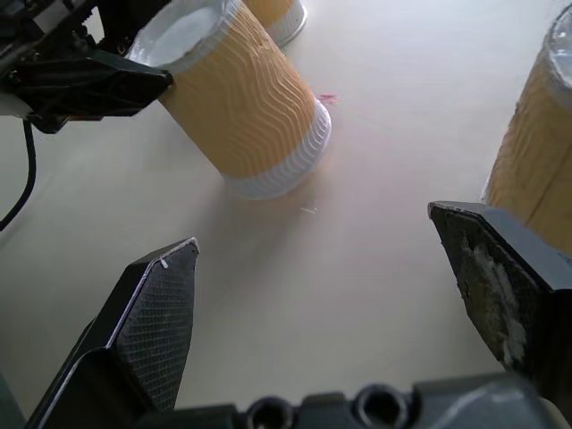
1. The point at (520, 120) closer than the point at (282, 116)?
yes
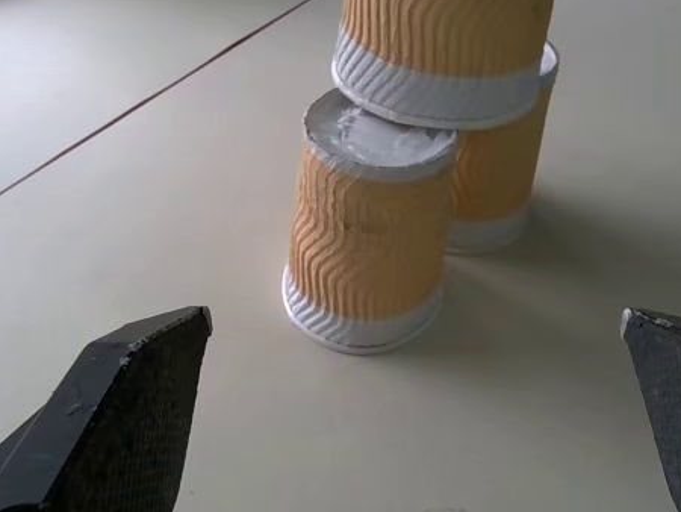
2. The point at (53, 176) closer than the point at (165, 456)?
no
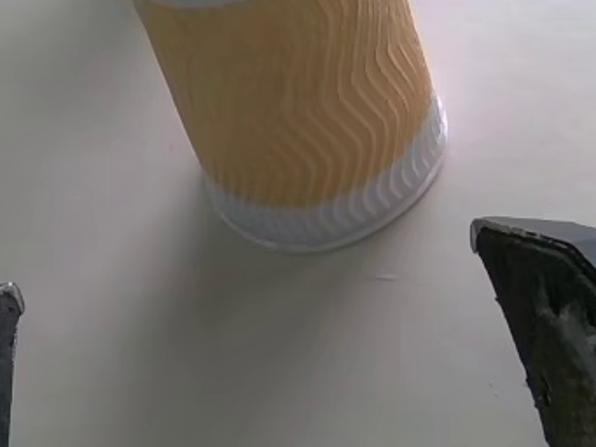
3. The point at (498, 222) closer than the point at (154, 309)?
yes
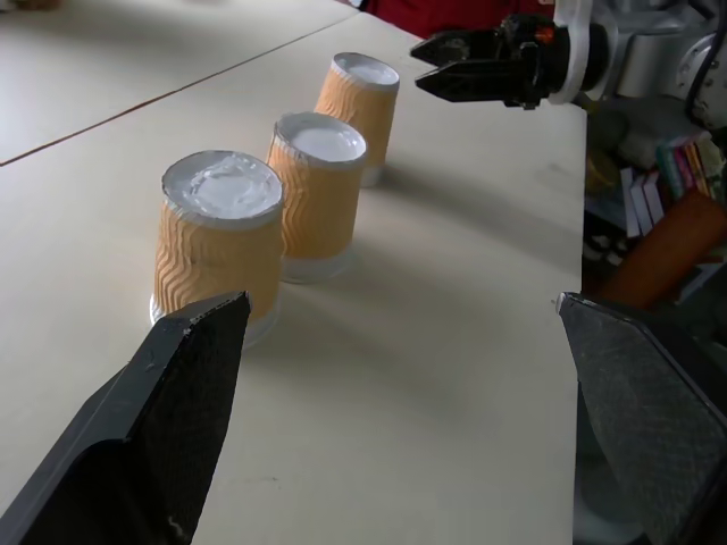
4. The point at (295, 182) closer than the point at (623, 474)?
no
